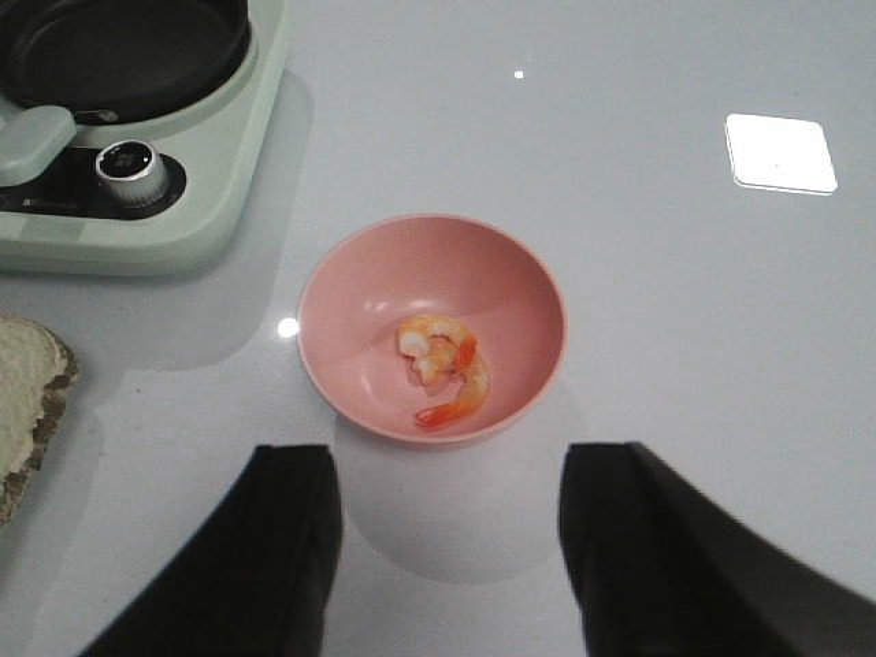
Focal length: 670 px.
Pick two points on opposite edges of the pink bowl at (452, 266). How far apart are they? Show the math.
Physical size ≈ 13.1 cm
Opposite edges: (300, 330), (565, 330)
Apparent size = 565 − 300 = 265 px
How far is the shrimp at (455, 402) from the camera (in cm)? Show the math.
Physical size ≈ 4.4 cm
Opposite edges: (430, 426), (489, 371)
Apparent size = √((489 − 430)² + (426 − 371)²) = 81 px
Depth = focal length × physical size ÷ apparent size = 670 × 4.4 ÷ 81 = 36.4 cm
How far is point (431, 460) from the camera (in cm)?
35.5
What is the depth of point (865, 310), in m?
0.416
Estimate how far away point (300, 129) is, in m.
0.491
